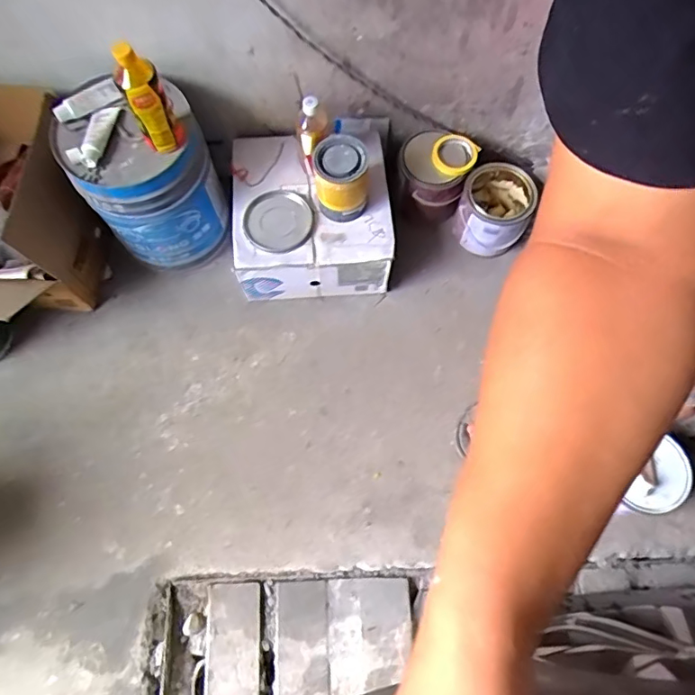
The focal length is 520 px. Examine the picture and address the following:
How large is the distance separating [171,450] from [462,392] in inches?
25.46

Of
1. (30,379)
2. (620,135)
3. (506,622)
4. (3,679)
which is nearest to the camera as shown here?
(506,622)

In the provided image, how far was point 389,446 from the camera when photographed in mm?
1107

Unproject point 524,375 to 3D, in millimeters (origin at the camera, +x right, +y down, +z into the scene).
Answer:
(82, 13, 240)

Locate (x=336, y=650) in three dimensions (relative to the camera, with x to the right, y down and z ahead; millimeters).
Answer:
(-22, 579, 987)

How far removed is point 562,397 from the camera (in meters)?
0.228

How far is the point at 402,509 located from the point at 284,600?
0.291 metres

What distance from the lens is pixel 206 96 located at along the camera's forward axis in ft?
3.544

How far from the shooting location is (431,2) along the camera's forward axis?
921mm

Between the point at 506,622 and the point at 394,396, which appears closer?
the point at 506,622

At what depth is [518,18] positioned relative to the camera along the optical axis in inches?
38.73

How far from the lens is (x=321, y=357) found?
1174 mm

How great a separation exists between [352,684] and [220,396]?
62.7cm

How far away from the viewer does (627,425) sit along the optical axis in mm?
229

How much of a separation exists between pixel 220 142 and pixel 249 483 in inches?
30.94

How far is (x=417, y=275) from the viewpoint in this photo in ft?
4.174

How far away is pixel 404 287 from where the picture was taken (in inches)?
49.19

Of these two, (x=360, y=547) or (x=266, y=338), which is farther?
(x=266, y=338)

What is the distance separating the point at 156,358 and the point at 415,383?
0.603 meters

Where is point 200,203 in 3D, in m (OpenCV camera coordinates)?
(-0.308, -0.300, 1.078)

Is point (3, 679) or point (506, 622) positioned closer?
point (506, 622)

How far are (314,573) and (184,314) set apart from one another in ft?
2.174

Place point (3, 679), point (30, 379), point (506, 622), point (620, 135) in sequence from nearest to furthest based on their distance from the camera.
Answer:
point (506, 622) < point (620, 135) < point (3, 679) < point (30, 379)
